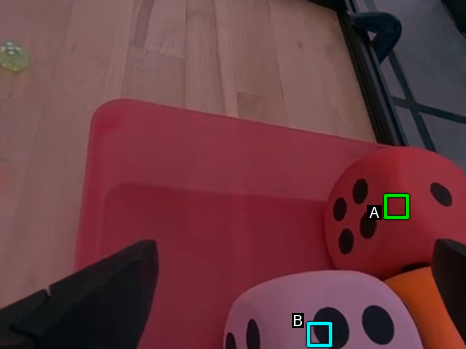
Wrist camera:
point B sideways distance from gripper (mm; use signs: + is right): +13
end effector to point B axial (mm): 34
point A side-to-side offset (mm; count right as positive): +70
